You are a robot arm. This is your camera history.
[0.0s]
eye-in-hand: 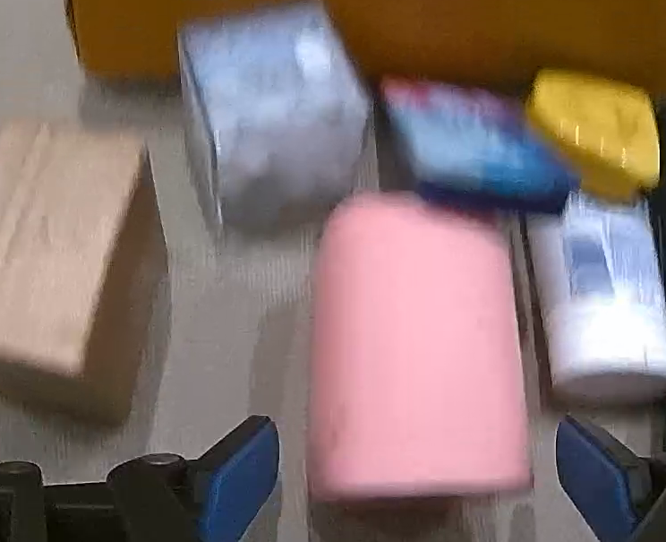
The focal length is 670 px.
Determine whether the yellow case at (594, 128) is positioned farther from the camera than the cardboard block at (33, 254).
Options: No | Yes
Yes
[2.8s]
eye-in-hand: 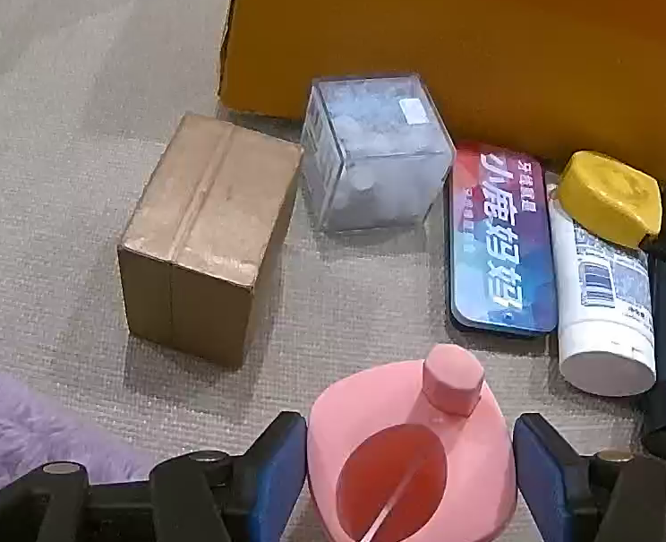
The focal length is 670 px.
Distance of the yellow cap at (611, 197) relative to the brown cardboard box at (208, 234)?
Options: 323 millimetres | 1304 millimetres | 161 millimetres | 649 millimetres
161 millimetres
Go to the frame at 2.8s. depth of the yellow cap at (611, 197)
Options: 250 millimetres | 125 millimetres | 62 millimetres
250 millimetres
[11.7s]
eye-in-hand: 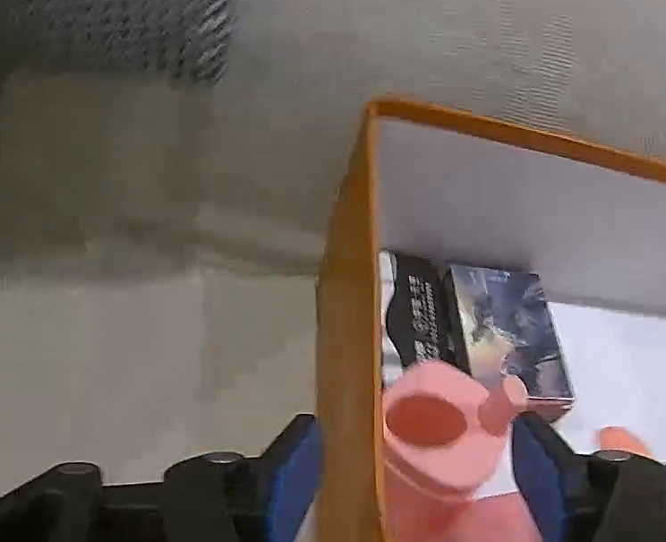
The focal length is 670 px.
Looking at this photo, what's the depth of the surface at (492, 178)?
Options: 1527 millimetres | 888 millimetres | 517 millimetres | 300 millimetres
300 millimetres
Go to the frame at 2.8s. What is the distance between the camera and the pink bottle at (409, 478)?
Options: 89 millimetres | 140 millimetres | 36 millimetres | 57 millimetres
140 millimetres
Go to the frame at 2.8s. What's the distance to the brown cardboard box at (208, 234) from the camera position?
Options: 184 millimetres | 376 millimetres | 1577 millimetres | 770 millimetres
184 millimetres
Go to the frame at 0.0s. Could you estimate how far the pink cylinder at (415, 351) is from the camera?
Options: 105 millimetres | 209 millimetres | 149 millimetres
149 millimetres
